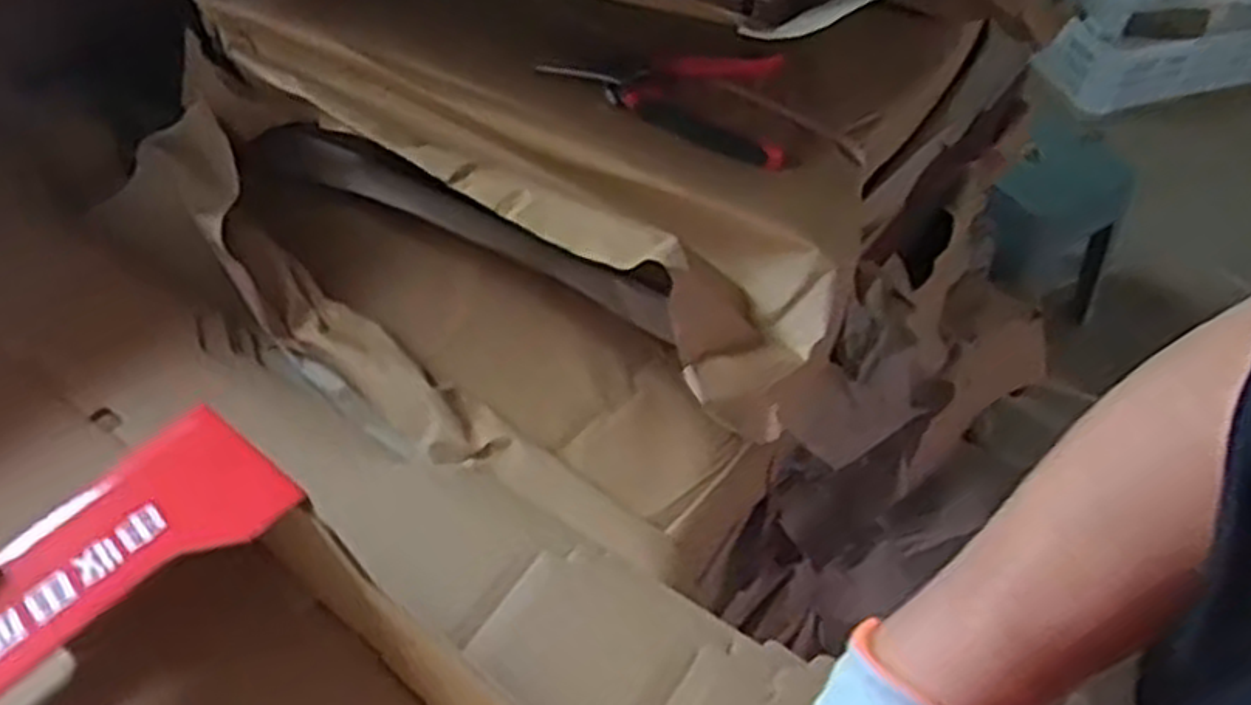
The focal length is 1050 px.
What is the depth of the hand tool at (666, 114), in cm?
70.1
